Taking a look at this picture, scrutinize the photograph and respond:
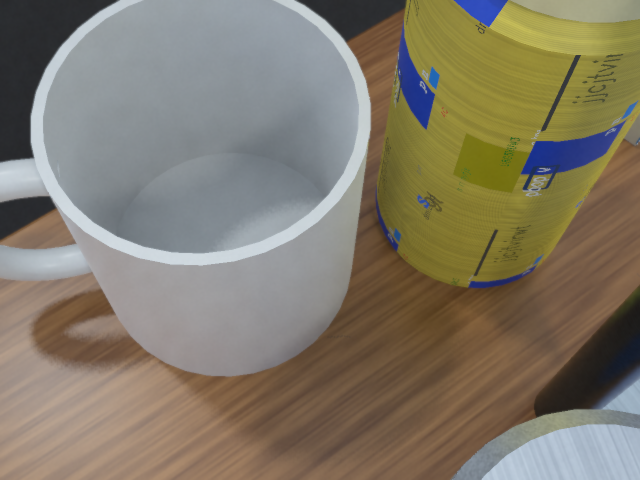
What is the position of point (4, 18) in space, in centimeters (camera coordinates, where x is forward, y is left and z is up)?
(59.6, 21.9, 15.4)

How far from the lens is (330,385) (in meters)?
0.279

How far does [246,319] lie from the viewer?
23.5cm

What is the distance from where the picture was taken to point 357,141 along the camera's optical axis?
0.701 feet

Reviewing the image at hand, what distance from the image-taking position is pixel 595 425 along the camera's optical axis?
0.164 m

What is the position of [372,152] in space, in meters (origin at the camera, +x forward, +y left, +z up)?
(0.317, -0.019, 0.032)

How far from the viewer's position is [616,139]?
0.218 m

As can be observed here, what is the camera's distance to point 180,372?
11.01 inches

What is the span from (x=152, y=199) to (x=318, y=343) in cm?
7.8

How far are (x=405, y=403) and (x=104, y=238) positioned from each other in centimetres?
12.1

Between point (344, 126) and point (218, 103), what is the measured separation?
5.5 cm

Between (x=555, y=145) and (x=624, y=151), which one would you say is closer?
(x=555, y=145)

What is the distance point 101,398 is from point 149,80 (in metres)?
0.102

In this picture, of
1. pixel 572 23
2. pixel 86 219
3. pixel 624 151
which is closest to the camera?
pixel 572 23

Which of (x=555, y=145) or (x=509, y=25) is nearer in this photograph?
(x=509, y=25)

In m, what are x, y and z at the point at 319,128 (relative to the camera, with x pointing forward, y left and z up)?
(0.270, 0.000, 0.035)

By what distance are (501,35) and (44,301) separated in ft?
0.601

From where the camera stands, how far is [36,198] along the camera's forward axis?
2.566ft

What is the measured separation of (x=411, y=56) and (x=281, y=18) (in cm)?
4.4

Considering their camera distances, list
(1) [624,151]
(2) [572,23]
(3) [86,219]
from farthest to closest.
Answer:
(1) [624,151]
(3) [86,219]
(2) [572,23]

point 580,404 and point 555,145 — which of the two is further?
point 580,404

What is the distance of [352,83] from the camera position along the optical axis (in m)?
0.223

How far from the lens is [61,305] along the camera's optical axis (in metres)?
0.289
